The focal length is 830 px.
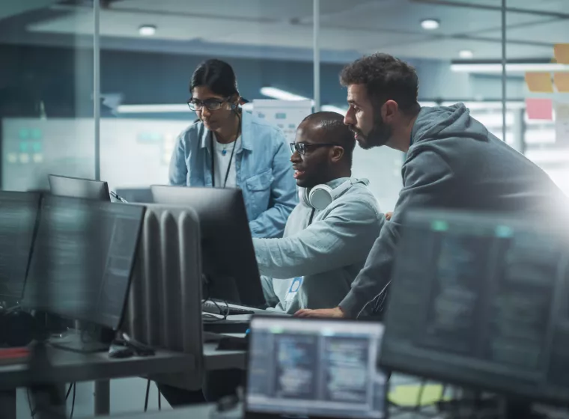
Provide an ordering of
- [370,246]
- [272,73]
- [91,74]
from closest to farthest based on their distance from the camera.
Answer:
[370,246]
[91,74]
[272,73]

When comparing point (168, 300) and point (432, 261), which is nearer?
point (432, 261)

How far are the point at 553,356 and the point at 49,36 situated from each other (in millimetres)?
4003

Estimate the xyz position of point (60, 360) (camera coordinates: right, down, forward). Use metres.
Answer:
(-0.53, 0.36, 1.95)

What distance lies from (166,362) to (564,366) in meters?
1.03

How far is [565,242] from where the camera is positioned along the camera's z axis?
3.99 ft

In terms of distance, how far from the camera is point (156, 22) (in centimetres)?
484

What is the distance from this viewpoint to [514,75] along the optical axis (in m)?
4.97

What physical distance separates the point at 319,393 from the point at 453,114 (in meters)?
1.06

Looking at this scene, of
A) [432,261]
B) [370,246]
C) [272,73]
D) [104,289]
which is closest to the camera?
[432,261]

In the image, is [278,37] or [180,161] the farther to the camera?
[278,37]

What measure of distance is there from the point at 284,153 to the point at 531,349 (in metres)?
2.25

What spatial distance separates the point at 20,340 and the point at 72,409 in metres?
1.01

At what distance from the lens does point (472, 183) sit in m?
2.11

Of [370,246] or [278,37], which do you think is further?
[278,37]

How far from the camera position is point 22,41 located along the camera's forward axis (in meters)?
4.71

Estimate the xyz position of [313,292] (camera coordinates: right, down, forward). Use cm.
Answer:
(9, 25, 249)

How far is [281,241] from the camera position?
7.88 ft

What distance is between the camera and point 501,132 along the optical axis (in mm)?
5000

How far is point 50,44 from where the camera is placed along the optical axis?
468 centimetres

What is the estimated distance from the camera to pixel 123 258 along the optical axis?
193 cm

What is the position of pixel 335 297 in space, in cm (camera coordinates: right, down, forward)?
(15, 26, 247)

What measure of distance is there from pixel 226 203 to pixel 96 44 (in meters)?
2.35
